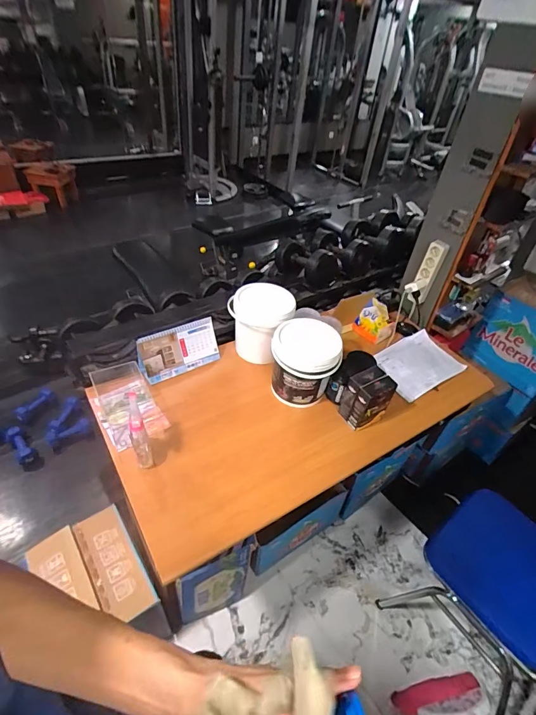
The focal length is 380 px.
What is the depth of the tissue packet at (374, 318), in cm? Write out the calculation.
Edges: (385, 305), (361, 337)
True size ≈ 16.0 cm
Size in pixels = √((385 - 361)² + (337 - 305)²) = 40 px
Depth = focal length × true size / size in pixels = 380 × 16.0 / 40 = 152.0 cm
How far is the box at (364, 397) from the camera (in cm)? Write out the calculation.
Edges: (343, 418), (386, 374)
True size ≈ 18.5 cm
Size in pixels = √((386 - 343)² + (418 - 374)²) = 62 px
Depth = focal length × true size / size in pixels = 380 × 18.5 / 62 = 113.4 cm
